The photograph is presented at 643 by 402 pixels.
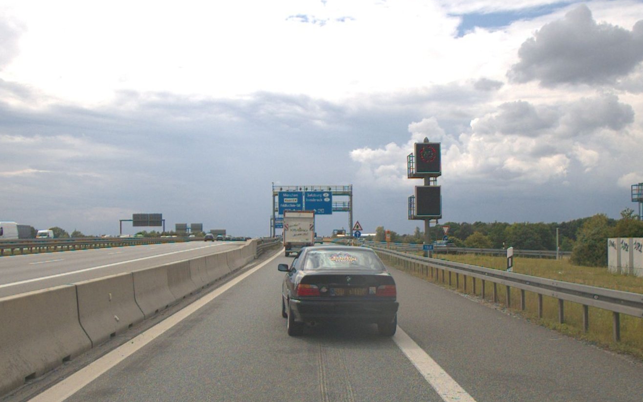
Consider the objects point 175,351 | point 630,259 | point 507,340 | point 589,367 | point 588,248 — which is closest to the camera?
point 589,367

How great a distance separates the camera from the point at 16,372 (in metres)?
7.66

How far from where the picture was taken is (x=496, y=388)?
26.5ft

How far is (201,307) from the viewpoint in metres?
16.6

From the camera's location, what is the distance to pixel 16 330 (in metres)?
7.98

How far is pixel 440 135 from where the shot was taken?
43.7 meters

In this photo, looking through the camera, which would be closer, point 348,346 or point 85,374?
point 85,374

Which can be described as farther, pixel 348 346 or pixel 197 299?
pixel 197 299

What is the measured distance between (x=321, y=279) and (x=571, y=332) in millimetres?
4672

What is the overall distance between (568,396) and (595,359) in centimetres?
288

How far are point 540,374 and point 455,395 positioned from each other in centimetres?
178

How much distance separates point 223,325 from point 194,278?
8.12 meters

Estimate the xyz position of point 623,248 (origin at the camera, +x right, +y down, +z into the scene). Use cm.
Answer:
(1517, 228, 4017)

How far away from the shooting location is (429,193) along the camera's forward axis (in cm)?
4376

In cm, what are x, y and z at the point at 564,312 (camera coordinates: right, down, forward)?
(444, 194, 1450)

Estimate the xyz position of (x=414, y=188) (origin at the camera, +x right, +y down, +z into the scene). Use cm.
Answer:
(507, -65, 4360)

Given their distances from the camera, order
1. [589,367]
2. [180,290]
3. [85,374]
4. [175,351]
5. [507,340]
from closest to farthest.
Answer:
[85,374] → [589,367] → [175,351] → [507,340] → [180,290]

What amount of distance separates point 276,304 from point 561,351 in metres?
7.88

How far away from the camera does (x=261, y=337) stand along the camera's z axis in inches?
468

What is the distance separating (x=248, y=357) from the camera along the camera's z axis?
391 inches

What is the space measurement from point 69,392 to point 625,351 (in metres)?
7.53

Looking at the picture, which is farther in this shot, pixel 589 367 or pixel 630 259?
pixel 630 259

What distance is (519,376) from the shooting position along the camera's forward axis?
871 cm
